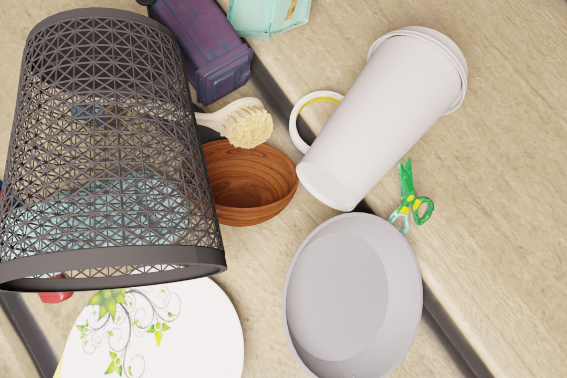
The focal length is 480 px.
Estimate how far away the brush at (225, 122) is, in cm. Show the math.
Edges: (73, 114), (270, 114)
Actual size across the view ≈ 25.4 cm
Apparent size = 270 - 73 = 197 px
Distance from the camera = focal length · actual size / apparent size = 480 · 25.4 / 197 = 61.9 cm
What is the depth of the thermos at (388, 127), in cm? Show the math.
Edges: (298, 180), (448, 37)
Actual size across the view ≈ 25.0 cm
Apparent size = √((448 - 298)² + (180 - 37)²) = 207 px
Distance from the camera = focal length · actual size / apparent size = 480 · 25.0 / 207 = 58.0 cm
